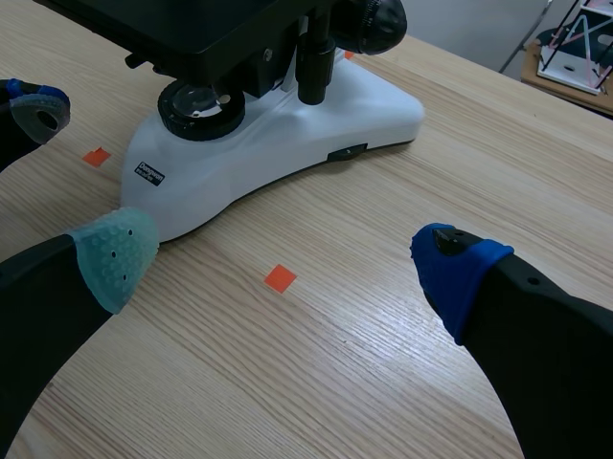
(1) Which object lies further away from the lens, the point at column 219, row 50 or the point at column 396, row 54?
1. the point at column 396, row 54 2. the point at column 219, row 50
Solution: 1
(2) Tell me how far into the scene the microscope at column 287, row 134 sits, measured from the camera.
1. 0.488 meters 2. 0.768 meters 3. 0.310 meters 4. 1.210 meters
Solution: 3
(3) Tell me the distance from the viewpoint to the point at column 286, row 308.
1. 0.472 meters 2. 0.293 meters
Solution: 2
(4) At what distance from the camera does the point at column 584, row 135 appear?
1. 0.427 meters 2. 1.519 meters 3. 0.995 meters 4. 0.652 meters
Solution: 1
